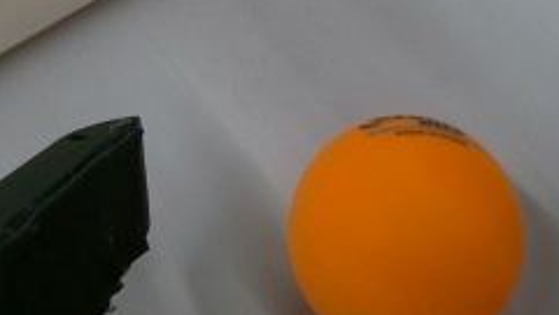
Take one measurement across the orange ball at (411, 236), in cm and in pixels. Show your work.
Real size ≈ 3.8 cm
Edge pixels: (289, 236), (522, 236)
Size in pixels = 522 − 289 = 233 px
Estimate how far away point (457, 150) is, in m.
0.080
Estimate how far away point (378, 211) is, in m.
0.077
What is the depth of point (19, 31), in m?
0.125
